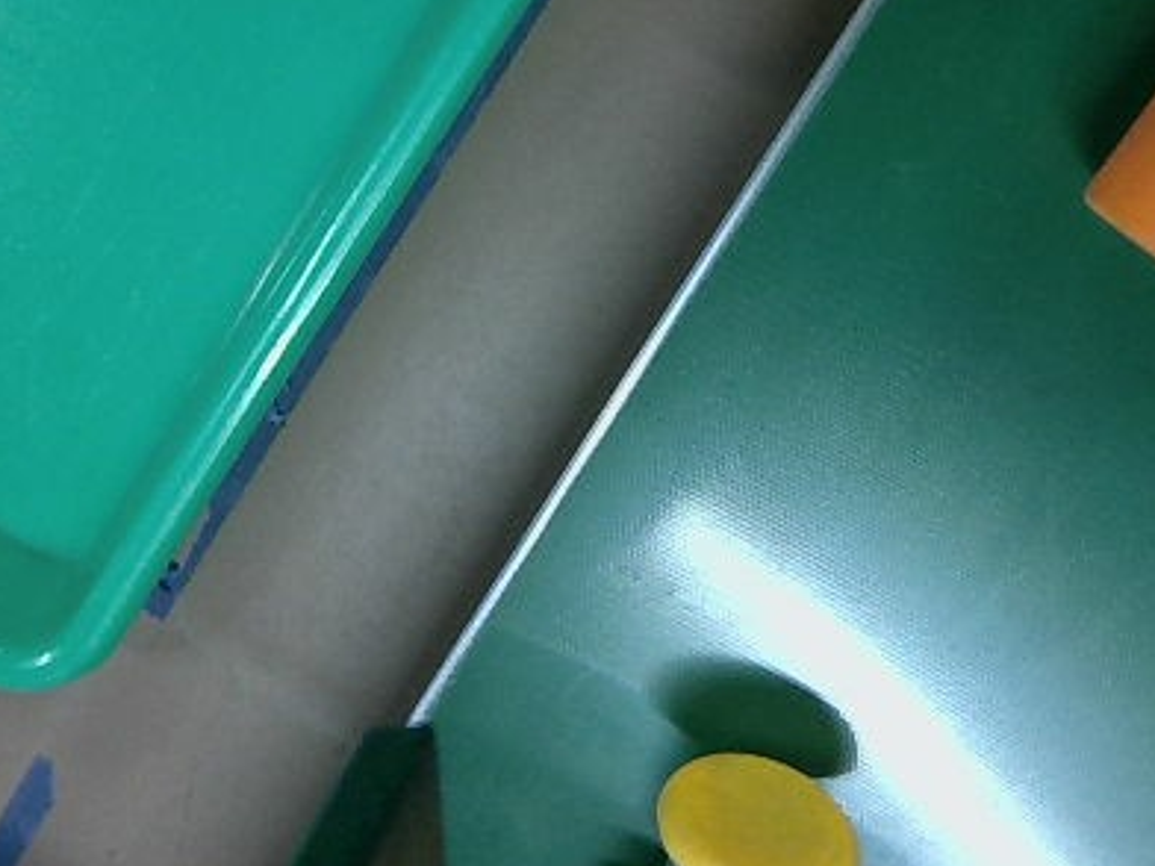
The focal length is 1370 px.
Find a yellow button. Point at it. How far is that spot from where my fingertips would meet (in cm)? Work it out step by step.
Where the fingertips would meet: pixel (846, 749), depth ~ 16.0 cm
Yellow button: pixel (755, 832), depth ~ 25.0 cm
Forward = object depth - fingertip depth = 25.0 - 16.0 = 9.0 cm
Right of the fingertips ~ -1.0 cm
Down from the fingertips ~ 4.7 cm
Distance = sqrt(forward**2 + right**2 + down**2) = sqrt(9.0**2 + (-1.0)**2 + 4.7**2) = 10.2 cm
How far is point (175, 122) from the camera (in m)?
0.312
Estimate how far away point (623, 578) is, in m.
0.259
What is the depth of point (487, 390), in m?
0.324
